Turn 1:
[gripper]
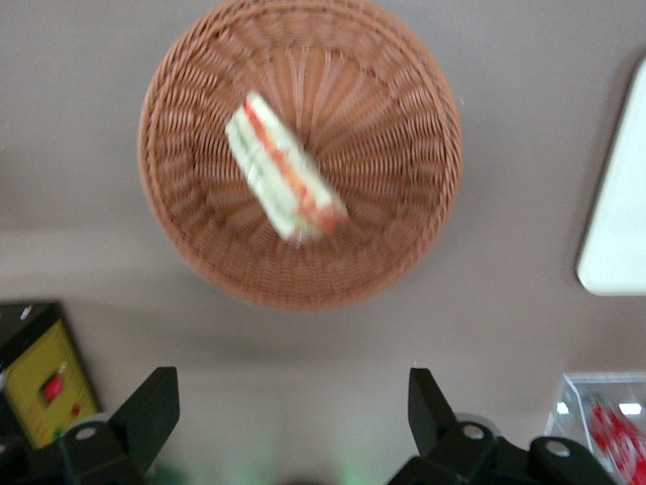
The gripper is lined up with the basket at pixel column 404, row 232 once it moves 9.4 centimetres right and 2.7 centimetres up.
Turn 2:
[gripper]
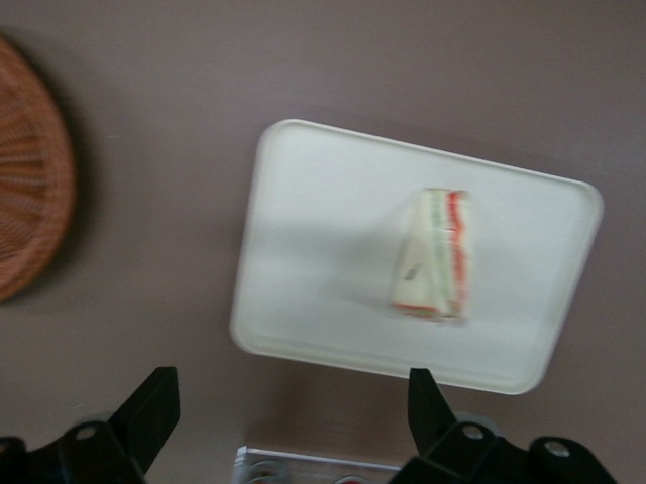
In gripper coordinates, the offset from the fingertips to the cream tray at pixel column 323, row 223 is 1.1 centimetres right, 3.4 centimetres up and 27.4 centimetres forward.
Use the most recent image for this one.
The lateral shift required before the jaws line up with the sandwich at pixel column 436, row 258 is 13.8 centimetres right.
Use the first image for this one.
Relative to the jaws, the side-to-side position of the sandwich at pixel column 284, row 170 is 1.9 centimetres left.
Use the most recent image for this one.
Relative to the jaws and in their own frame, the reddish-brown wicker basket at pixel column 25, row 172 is 29.3 centimetres left, 8.9 centimetres up and 25.4 centimetres forward.
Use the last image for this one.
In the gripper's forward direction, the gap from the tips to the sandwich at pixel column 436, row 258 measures 27.8 centimetres.
